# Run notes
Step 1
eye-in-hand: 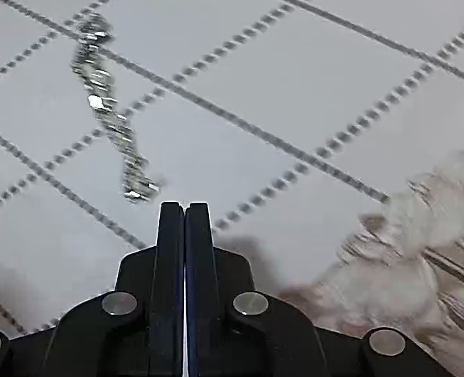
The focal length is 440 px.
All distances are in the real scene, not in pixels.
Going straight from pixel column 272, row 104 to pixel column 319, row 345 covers four inches.
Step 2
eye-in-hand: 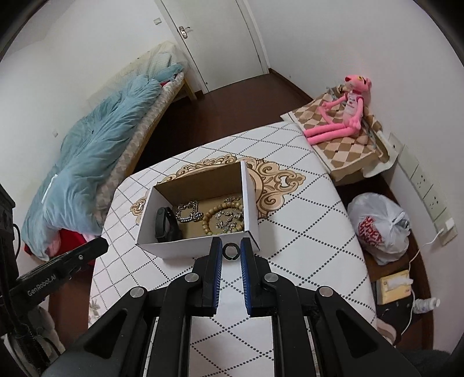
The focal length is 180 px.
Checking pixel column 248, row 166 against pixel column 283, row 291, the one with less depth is pixel column 283, row 291.
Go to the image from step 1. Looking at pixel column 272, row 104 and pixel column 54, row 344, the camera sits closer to pixel column 54, row 344.
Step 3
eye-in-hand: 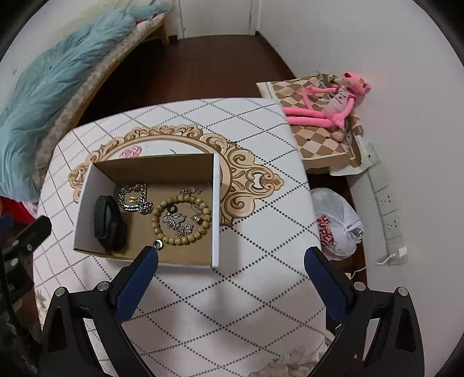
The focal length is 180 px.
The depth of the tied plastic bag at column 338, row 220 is twenty-one inches.
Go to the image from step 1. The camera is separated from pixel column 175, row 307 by three inches.
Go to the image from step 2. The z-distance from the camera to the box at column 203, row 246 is nine inches.
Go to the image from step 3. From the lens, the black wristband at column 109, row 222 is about seven inches away.
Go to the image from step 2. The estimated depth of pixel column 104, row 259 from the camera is fourteen inches.
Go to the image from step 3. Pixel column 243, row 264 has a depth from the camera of nine inches.
